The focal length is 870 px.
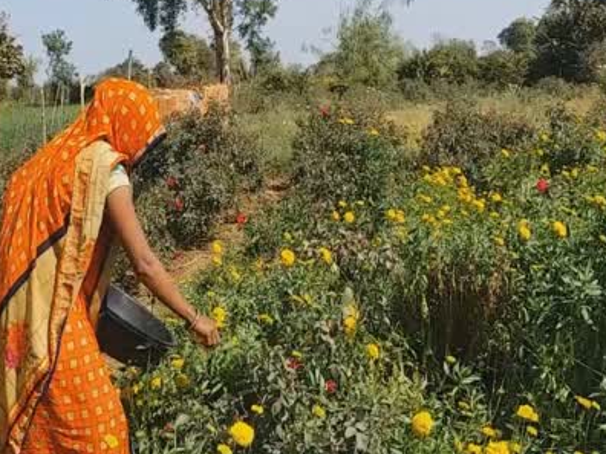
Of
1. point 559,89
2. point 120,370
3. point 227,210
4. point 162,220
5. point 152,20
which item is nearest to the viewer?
point 120,370

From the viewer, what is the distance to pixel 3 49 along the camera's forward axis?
14103mm

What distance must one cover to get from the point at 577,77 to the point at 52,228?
66.7 feet

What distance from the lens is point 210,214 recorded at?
7.20 meters

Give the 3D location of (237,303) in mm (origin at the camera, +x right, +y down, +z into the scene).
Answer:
(-271, 318, 3581)

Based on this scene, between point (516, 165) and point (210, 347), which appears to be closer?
point (210, 347)

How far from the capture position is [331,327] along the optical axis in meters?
2.90

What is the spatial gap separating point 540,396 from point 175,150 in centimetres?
627

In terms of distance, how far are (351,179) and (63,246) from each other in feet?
15.6

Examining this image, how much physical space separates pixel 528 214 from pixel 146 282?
2.13 metres

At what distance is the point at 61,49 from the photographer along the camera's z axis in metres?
30.0

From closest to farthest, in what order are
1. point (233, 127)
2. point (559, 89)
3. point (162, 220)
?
point (162, 220)
point (233, 127)
point (559, 89)

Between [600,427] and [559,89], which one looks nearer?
[600,427]

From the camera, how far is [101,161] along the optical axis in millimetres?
2586

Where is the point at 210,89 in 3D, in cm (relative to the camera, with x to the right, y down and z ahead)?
(-165, -244, 1549)

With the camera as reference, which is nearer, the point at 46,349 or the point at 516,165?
the point at 46,349

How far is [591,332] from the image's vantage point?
10.1ft

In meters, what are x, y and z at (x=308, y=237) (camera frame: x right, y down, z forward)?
(0.03, 0.06, 4.62)

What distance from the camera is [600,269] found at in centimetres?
306

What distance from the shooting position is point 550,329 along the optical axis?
3164 mm

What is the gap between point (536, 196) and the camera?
168 inches

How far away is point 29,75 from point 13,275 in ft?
60.0

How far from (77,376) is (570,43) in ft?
69.5
